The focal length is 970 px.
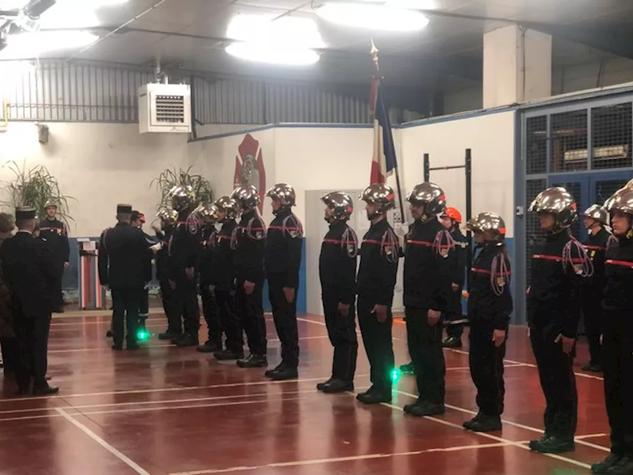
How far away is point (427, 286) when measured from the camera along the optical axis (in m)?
8.18

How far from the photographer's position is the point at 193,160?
20.4 m

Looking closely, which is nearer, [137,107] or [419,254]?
[419,254]

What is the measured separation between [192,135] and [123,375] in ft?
35.9

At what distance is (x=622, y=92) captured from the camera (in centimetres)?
1295

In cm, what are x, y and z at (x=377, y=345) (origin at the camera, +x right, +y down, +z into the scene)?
(55, 97, 873)

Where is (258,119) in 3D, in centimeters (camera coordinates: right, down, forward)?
(-126, -257, 2101)

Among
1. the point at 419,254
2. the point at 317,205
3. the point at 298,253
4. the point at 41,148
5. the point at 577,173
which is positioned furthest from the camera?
the point at 41,148

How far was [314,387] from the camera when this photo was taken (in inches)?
377

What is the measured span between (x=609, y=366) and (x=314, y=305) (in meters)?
10.4

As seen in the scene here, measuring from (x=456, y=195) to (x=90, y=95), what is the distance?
8274 mm

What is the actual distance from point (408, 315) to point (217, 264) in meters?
3.83

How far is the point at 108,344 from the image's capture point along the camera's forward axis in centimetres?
1288

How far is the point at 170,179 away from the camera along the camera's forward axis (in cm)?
2043

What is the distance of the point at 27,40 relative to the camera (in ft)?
53.9

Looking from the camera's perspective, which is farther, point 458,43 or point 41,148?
point 41,148

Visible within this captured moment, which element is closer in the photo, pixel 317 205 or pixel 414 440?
pixel 414 440

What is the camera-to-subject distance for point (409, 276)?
8280 millimetres

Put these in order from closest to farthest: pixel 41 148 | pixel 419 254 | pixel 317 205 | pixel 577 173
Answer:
pixel 419 254 → pixel 577 173 → pixel 317 205 → pixel 41 148

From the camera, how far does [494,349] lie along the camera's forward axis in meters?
7.66

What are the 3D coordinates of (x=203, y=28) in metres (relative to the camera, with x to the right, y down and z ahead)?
(-1.81, -3.34, 15.45)

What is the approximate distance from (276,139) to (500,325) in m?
9.62

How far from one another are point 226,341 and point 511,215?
17.4 ft
